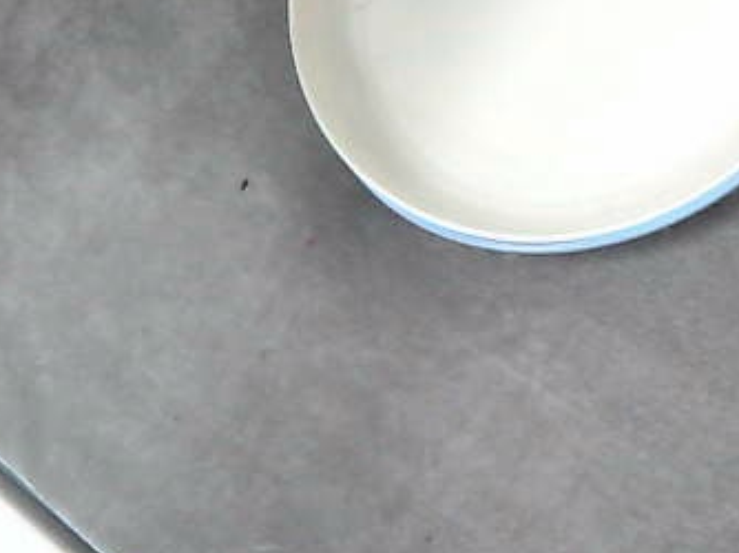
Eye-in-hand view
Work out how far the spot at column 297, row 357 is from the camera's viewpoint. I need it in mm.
About 383 mm

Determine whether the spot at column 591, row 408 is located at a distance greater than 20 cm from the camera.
Yes

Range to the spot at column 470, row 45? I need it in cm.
About 38.8 cm

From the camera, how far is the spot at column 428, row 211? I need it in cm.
About 35.1 cm

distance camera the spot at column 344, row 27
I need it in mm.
About 403 mm

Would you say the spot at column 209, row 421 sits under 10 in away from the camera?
No

